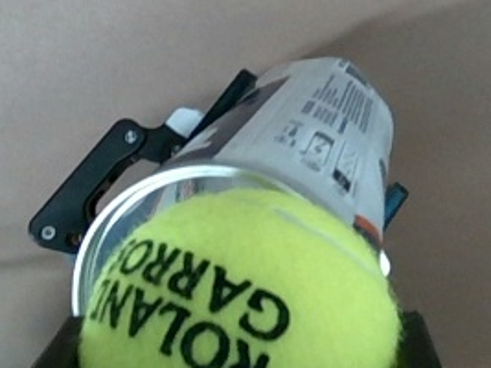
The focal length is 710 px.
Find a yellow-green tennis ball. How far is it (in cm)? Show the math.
Location: (243, 324)
Opposite edges: (79, 356), (394, 356)
Apparent span = 394 - 79 = 315 px
Physical span ~ 5.9 cm
Distance from the camera = focal length * physical span / apparent span = 710 * 5.9 / 315 = 13.3 cm
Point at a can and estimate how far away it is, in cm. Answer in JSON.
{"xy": [309, 135], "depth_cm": 23.0}
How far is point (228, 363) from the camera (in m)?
0.121
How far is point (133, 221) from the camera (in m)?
0.205
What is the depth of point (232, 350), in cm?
12.1
